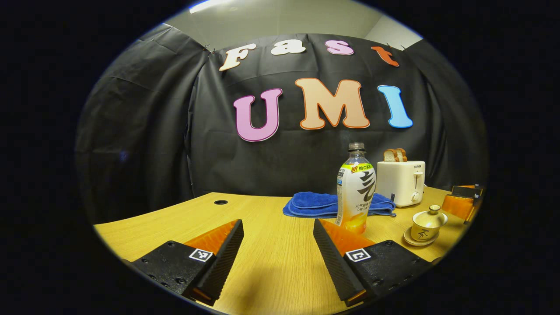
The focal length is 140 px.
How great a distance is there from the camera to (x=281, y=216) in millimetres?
361

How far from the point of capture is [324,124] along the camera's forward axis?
0.638m

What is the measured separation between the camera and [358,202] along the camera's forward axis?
195mm

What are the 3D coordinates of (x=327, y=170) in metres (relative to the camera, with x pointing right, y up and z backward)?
(0.216, -0.059, -0.633)

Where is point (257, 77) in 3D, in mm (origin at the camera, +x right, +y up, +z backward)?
(-153, 591, -736)

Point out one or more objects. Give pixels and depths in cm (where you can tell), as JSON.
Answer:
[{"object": "lidded teacup", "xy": [426, 222]}, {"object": "wooden table", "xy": [271, 228], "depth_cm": 29.0}, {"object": "bottle", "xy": [355, 192], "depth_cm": 19.6}]

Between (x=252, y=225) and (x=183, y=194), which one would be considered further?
(x=183, y=194)

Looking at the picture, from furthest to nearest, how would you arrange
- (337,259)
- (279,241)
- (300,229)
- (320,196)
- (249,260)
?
1. (320,196)
2. (300,229)
3. (279,241)
4. (249,260)
5. (337,259)

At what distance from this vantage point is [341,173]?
21.7 centimetres

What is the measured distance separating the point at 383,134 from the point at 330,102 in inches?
13.15

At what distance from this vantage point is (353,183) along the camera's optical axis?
7.75 inches

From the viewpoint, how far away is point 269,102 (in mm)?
702

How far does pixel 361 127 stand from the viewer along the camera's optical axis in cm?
59.6

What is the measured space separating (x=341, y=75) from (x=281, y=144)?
590mm

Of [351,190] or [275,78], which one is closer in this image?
[351,190]

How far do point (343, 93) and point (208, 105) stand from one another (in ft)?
2.800

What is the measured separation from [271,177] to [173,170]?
0.642 metres

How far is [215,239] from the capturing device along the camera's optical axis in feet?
0.307
